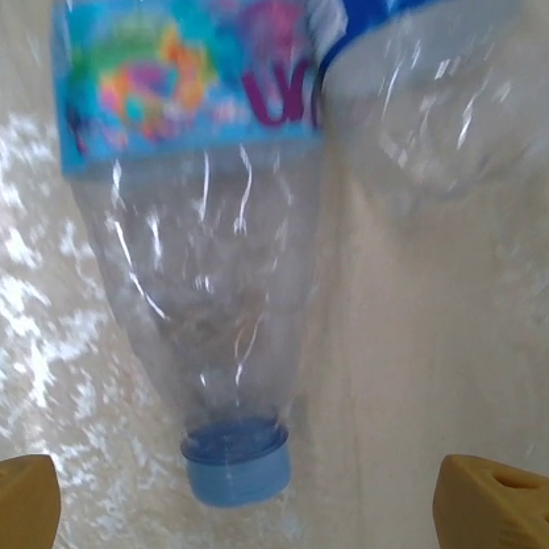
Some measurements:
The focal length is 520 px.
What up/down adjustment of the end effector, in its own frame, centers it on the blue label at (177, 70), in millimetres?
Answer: For the arm to point straight at the blue label at (177, 70), its up/down shift in the tool frame is 64 millimetres up.
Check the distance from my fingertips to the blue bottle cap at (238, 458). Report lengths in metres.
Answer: About 0.055 metres.
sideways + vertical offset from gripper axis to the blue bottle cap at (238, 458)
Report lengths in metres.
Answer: Move the gripper 0.002 metres left and 0.036 metres down.
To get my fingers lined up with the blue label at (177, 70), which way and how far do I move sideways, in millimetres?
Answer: It's 17 millimetres left.
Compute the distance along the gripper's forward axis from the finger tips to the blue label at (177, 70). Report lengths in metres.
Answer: I'd say 0.066 metres.
